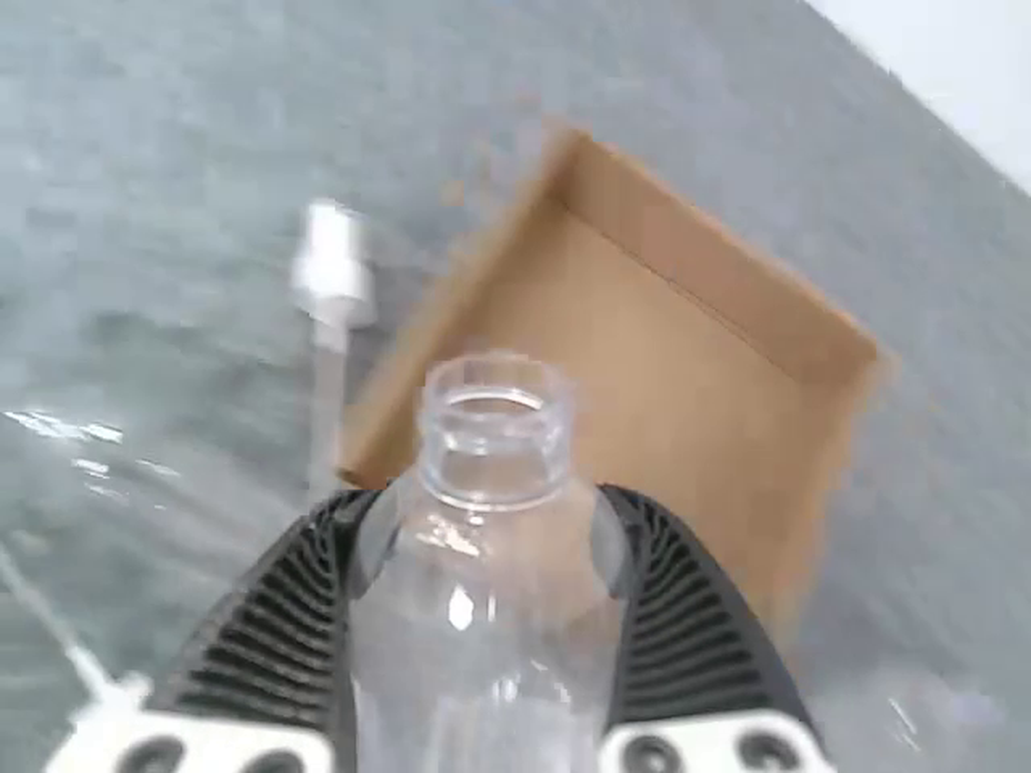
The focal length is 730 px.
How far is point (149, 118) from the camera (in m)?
0.33
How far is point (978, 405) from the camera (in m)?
0.39
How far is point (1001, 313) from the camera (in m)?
0.41
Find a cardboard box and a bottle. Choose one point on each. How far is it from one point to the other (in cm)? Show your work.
Cardboard box: at (720, 377), depth ≈ 36.7 cm
Bottle: at (492, 556), depth ≈ 11.3 cm
Offset in the image plane ≈ 11.3 cm
Depth offset = 36.7 - 11.3 = 25.4 cm
Distance = √(offset in the image plane² + depth offset²) = √(11.3² + 25.4²) = 27.8 cm
